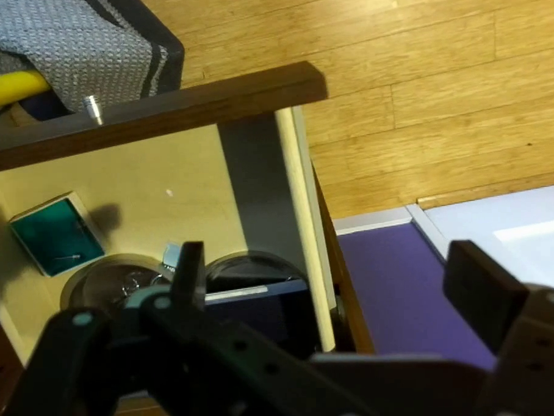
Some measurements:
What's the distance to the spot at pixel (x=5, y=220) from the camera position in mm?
420 millimetres
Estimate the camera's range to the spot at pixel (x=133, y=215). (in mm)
438 millimetres
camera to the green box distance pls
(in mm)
435 millimetres
